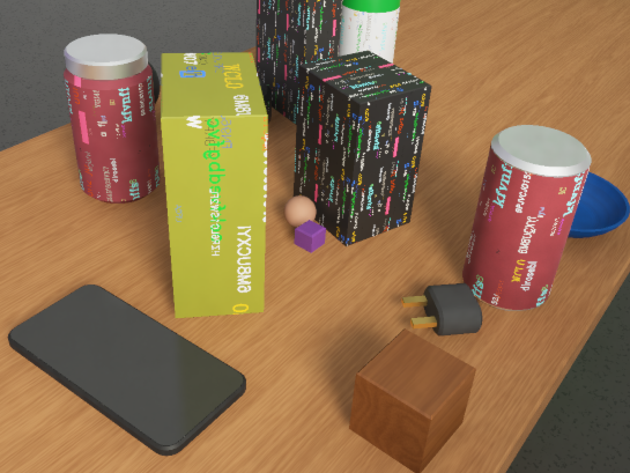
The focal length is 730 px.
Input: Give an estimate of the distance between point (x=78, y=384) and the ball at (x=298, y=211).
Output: ~221 mm
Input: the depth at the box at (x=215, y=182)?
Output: ~445 mm
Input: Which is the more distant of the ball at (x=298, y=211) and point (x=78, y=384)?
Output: the ball at (x=298, y=211)
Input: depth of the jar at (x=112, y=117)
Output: ~562 mm
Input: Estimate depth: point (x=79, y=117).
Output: ~568 mm
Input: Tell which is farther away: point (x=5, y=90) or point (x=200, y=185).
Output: point (x=5, y=90)
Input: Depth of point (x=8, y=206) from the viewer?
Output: ~603 mm
